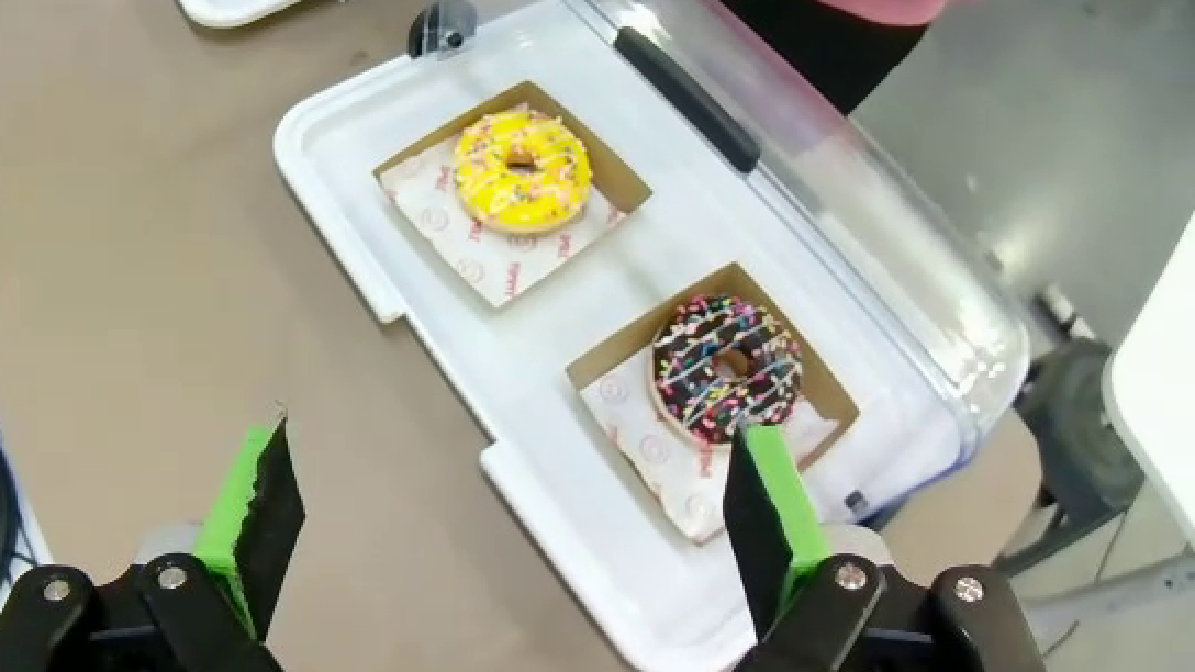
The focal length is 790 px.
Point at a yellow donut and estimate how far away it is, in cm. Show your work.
Position in the image: (521, 168)
Endpoints: (455, 171), (589, 171)
Size in pixels = 589 - 455 = 134 px
Physical size: about 9.0 cm
Depth = focal length * physical size / size in pixels = 790 * 9.0 / 134 = 53.1 cm
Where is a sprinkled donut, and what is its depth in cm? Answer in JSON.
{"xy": [726, 365], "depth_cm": 45.8}
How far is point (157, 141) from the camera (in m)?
0.56
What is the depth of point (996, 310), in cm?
33.5
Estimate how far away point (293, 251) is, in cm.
51.9
